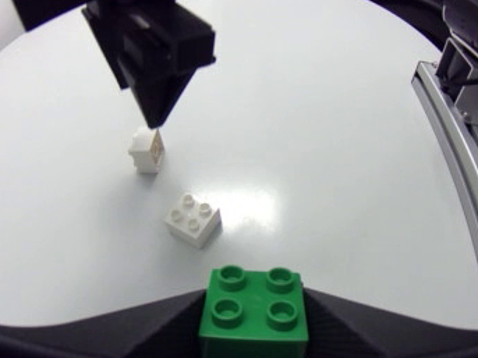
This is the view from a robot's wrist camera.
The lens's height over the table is 22 centimetres.
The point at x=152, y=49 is 15 centimetres above the table.
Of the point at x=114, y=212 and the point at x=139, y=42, the point at x=114, y=212 is lower.
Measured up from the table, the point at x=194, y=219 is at 2 centimetres.
